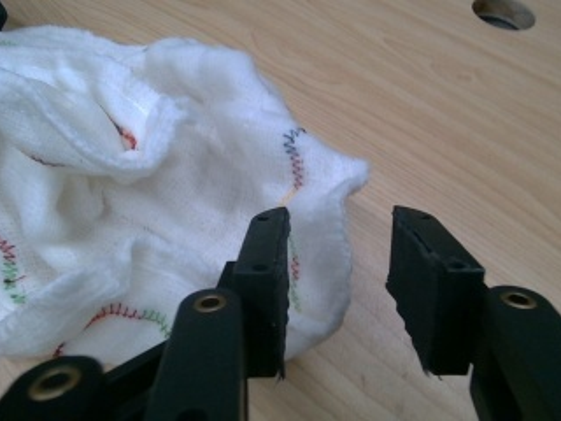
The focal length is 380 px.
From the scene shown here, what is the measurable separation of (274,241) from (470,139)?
17.8 cm

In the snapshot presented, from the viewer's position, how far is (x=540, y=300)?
6.4 centimetres

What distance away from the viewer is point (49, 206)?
0.149 metres

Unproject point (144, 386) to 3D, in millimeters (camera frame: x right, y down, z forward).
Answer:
(-22, 28, 63)

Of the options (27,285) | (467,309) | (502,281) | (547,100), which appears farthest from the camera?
(547,100)

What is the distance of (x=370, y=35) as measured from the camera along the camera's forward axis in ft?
0.874

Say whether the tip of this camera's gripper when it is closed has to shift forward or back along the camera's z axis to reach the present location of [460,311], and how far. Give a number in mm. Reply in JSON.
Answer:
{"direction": "back", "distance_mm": 40}

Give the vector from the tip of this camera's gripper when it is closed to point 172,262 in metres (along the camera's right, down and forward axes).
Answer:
(-0.058, 0.011, 0.038)

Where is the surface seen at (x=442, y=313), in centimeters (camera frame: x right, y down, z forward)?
(3.2, 2.0, 7.2)

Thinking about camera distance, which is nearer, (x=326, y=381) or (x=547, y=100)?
(x=326, y=381)

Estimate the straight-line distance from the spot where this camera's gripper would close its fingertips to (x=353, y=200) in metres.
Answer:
0.082

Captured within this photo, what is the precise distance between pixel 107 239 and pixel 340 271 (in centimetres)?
9.9

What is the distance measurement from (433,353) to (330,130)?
160 mm

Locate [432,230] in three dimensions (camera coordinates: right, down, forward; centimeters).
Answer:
(3.5, 0.5, 8.5)

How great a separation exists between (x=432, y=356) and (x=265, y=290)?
0.119ft

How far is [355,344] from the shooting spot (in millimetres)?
152

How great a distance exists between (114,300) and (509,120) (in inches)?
9.14

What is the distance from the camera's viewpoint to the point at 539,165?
0.667 feet

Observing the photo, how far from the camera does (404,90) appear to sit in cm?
23.5

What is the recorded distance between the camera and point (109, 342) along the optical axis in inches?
5.31

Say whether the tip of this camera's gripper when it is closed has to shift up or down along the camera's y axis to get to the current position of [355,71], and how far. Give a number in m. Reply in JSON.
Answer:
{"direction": "up", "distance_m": 0.100}

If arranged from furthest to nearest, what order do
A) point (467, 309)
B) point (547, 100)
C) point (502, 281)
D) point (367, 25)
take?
point (367, 25), point (547, 100), point (502, 281), point (467, 309)

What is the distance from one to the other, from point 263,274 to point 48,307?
89 millimetres

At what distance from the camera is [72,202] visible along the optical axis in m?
0.157

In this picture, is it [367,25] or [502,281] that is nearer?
[502,281]

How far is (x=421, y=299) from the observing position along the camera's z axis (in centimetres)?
7.8

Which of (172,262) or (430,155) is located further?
(430,155)
